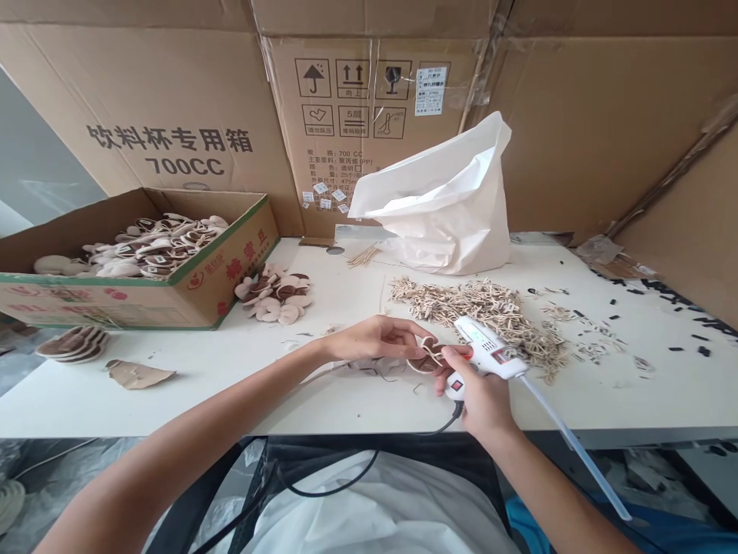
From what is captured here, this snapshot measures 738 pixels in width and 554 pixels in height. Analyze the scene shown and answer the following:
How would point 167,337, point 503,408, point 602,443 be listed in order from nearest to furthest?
1. point 503,408
2. point 167,337
3. point 602,443

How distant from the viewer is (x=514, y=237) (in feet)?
2.530

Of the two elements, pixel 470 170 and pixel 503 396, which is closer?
pixel 503 396

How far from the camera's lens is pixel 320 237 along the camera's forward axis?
71.3cm

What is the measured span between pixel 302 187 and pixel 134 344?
53.8cm

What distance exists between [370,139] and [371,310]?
47.2 cm

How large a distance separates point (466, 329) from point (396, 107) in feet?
1.784

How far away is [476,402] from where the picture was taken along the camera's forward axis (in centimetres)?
28.2

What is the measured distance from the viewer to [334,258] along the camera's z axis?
643 mm

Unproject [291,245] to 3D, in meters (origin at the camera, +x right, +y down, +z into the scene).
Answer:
(-0.217, -0.116, 0.689)

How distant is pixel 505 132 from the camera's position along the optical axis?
337 mm

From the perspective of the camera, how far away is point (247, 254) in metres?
0.514

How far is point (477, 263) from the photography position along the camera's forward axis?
56.7 centimetres

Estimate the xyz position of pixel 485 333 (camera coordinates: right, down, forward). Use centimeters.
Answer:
(15.6, 10.1, 32.4)

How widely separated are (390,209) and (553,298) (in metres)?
0.450

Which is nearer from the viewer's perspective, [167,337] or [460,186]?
[460,186]

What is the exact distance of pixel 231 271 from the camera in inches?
18.10

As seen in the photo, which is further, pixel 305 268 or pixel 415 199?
pixel 305 268

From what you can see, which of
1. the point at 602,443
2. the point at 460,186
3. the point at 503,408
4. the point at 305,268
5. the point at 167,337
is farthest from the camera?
the point at 602,443

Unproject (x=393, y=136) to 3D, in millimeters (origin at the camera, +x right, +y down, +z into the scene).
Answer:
(51, -381, 502)

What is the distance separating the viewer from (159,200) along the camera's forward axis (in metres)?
0.611

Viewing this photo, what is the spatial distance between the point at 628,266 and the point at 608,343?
1.267 ft

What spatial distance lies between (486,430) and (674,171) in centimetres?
80.2
